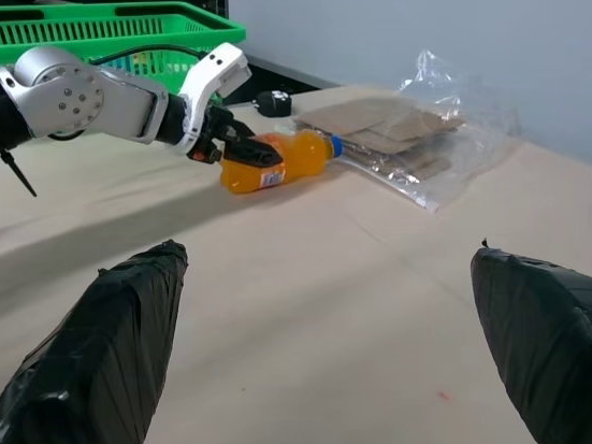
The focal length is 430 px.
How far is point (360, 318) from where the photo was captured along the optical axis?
323mm

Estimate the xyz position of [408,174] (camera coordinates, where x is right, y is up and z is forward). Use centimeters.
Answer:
(13.1, 5.4, 49.2)

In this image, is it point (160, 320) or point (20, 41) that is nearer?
point (160, 320)

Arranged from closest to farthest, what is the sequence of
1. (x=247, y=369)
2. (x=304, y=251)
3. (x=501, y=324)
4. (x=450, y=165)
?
1. (x=501, y=324)
2. (x=247, y=369)
3. (x=304, y=251)
4. (x=450, y=165)

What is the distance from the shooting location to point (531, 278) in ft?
0.256

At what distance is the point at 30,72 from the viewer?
0.300m

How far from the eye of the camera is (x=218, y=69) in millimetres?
396

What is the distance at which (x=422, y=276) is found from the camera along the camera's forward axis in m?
0.366

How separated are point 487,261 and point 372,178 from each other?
16.83 inches

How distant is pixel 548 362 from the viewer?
0.231ft

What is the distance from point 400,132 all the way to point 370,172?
89 mm

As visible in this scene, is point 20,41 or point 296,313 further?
point 20,41

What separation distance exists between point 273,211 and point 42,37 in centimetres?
54.9

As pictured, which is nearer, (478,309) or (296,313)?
(478,309)

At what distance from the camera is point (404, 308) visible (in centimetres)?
33.4

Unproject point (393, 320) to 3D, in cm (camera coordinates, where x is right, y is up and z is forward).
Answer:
(7.5, -7.6, 32.2)

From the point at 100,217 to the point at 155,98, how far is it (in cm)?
13.9

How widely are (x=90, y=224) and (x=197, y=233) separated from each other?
0.110 metres

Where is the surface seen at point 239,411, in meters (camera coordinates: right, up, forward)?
(-0.034, -0.114, 0.251)

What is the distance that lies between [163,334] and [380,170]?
448 mm

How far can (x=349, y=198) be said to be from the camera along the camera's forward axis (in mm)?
474

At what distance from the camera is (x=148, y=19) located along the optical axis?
756 millimetres

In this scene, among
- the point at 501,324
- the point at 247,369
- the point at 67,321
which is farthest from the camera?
the point at 247,369
